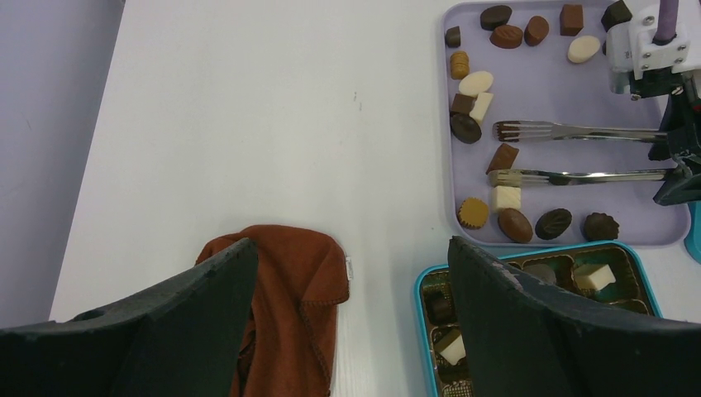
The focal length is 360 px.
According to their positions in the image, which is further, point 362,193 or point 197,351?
point 362,193

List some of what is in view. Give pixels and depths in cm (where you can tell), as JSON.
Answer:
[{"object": "teal box", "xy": [422, 332]}, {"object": "reddish-brown cloth", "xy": [290, 298], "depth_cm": 33.3}]

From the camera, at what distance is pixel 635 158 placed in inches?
14.38

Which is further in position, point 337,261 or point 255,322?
point 337,261

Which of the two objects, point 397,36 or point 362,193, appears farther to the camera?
point 397,36

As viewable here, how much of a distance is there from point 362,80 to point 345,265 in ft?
0.725

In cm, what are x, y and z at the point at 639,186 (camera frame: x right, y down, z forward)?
(28.5, -1.3, 35.6)

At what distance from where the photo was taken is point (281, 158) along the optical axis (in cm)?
40.4

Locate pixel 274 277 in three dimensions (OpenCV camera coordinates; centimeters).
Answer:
(-7.5, 7.3, 33.2)

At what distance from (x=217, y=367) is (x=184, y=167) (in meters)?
0.357

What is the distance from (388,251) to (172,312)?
0.291m

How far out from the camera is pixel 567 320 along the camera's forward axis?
0.066m

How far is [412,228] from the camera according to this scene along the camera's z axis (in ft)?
1.195

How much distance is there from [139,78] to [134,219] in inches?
7.71

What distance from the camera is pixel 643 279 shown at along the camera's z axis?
276 millimetres

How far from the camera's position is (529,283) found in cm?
9.4

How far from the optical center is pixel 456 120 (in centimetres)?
37.8

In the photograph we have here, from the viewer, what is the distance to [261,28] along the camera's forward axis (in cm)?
47.1
